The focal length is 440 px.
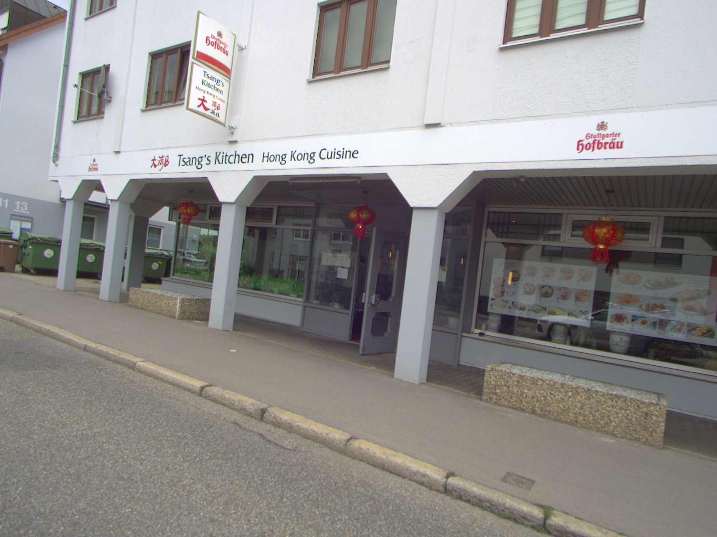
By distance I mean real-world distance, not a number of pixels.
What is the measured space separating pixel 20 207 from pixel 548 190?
21.9 meters

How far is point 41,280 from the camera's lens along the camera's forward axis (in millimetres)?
14805

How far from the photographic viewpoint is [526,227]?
1020cm

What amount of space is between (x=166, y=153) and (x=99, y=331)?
14.3 ft

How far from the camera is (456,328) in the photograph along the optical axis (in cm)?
872

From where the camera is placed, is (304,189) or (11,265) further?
(11,265)

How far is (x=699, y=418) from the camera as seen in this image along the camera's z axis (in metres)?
6.22

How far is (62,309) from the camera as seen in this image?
9038mm

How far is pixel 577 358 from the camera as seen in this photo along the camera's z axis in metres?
7.22

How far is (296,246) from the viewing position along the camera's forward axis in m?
18.2

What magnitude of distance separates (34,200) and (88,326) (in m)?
16.4

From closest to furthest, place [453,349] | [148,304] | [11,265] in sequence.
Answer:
[453,349] < [148,304] < [11,265]

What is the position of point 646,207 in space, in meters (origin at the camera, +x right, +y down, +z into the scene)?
(4.65, -0.95, 6.98)

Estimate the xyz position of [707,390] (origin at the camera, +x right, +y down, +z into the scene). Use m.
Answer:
(5.11, 1.73, 6.22)

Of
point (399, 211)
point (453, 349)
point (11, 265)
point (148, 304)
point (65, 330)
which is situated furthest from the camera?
point (11, 265)

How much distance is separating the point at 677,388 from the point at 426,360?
3854mm

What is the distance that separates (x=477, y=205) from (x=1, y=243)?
638 inches

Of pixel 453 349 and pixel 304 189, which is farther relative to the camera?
pixel 304 189

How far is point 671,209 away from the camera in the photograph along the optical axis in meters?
6.80

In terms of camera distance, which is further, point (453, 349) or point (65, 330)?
point (453, 349)

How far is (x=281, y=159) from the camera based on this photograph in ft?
26.3

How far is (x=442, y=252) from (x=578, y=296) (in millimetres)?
2879

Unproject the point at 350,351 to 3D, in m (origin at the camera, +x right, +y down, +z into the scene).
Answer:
(-0.14, 1.53, 8.38)
